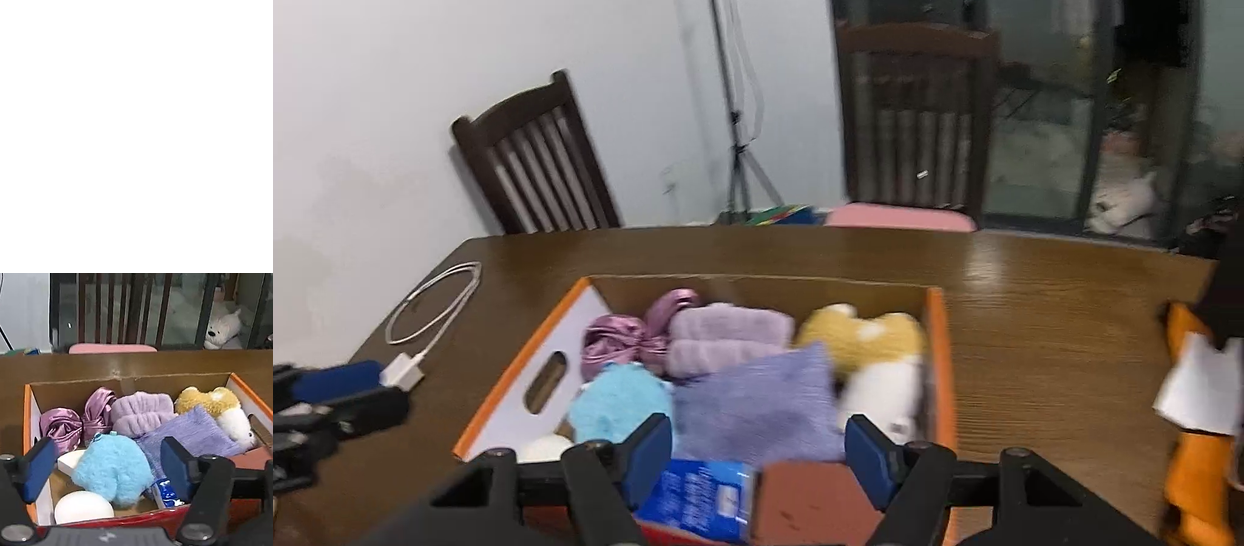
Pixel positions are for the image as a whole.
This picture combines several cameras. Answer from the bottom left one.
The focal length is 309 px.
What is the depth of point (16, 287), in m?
1.769
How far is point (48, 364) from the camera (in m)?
0.596
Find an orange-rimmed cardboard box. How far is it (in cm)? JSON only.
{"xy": [271, 419], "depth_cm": 38.3}
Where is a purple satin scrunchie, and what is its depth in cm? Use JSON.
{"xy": [77, 423], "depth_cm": 40.1}
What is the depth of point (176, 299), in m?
2.270
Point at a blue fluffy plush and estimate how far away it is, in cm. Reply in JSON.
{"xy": [112, 470], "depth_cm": 32.1}
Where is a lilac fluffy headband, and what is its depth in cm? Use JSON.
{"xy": [141, 414], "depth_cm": 40.1}
